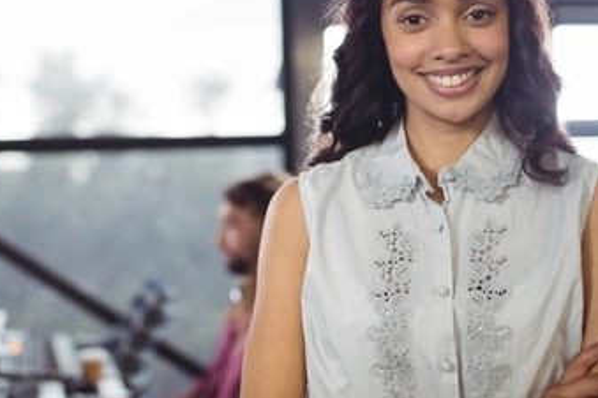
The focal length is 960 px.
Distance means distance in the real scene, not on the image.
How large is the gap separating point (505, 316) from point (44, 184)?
11.0 ft

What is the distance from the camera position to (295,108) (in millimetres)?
4023

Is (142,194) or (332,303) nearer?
(332,303)

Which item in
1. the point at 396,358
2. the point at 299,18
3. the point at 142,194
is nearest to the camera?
the point at 396,358

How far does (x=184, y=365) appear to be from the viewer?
4436 mm

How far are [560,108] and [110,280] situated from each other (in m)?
3.33

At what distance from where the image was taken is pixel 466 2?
1.34 meters

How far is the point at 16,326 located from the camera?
4.45m

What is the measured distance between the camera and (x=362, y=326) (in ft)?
4.34

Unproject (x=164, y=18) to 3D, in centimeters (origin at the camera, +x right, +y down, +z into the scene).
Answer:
(-62, -83, 436)

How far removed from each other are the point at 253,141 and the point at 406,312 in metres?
2.95

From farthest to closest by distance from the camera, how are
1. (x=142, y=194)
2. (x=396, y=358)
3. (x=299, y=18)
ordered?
(x=142, y=194) > (x=299, y=18) > (x=396, y=358)

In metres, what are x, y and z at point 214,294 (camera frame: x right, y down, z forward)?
(-0.41, 0.46, 4.59)

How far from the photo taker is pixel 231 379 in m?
2.64

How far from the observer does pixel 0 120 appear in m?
4.12

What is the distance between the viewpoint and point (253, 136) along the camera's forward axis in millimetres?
4218

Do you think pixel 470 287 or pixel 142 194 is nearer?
pixel 470 287

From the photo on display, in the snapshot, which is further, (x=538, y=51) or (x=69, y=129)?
(x=69, y=129)

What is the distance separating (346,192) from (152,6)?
314 cm

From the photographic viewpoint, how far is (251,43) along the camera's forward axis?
444cm

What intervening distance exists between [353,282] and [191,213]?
323 centimetres

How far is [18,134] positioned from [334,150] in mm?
2768

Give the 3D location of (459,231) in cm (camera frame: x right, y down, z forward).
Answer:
(22, 5, 137)
